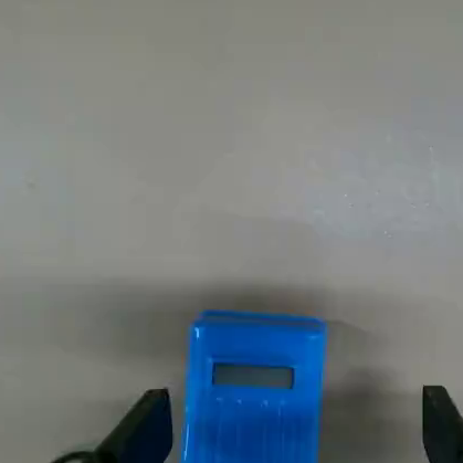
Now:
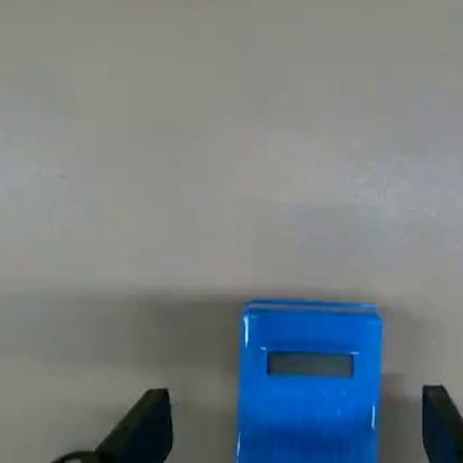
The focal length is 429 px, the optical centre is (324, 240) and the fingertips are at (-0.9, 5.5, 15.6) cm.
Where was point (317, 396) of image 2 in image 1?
[258, 405]
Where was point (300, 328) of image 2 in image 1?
[244, 341]
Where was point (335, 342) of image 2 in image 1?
[277, 355]
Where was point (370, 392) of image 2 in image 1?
[311, 402]
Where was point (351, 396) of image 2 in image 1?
[292, 405]
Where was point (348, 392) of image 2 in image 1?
[288, 402]
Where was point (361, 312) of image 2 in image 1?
[304, 327]
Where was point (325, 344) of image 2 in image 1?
[267, 356]
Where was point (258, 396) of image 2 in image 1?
[203, 403]
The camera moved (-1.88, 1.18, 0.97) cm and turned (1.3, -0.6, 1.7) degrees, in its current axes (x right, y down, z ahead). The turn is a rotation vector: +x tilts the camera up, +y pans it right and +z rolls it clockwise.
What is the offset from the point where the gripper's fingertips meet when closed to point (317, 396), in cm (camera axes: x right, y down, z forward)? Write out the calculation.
In image 1: (258, 405)
Lens distortion: small
Without the rotation = (258, 405) rotated by (-1.3, 0.6, -1.7) degrees = (267, 418)
Parallax in x = 267 − 317 = -50 px
Pixels from centre = 267 − 324 = -57 px
Depth = (focal length × move right − pixels from centre × move ahead) / parallax = (429 × (-1.88) − (-57) × 0.97) / (-50) = (-806.52 − (-55.29)) / (-50) = -751.23 / (-50) = 15.0 cm
Right of the camera = (x − centre x) × depth / focal length = (317 − 324) × 15.0 / 429 = -0.2 cm
Down from the camera = (y − centre y) × depth / focal length = (396 − 240) × 15.0 / 429 = 5.5 cm
From the fingertips = (right, down, depth) − fingertips = (-0.2, 5.5, 15.0) − (-0.9, 5.5, 15.6) = (0.7, 0.0, -0.6) cm
Between the fingers? yes
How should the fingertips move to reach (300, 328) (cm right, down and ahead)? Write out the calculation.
In image 1: (244, 341)
Lens distortion: small
Without the rotation = (244, 341) rotated by (-1.3, 0.6, -1.7) degrees = (251, 353)
Parallax in x = 251 − 300 = -49 px
Pixels from centre = 251 − 324 = -73 px
Depth = (focal length × move right − pixels from centre × move ahead) / parallax = (429 × (-1.88) − (-73) × 0.97) / (-49) = (-806.52 − (-70.81)) / (-49) = -735.71 / (-49) = 15.0 cm
Right of the camera = (x − centre x) × depth / focal length = (300 − 324) × 15.0 / 429 = -0.8 cm
Down from the camera = (y − centre y) × depth / focal length = (328 − 240) × 15.0 / 429 = 3.1 cm
From the fingertips = (right, down, depth) − fingertips = (-0.8, 3.1, 15.0) − (-0.9, 5.5, 15.6) = (0.1, -2.4, -0.6) cm
Between the fingers? no
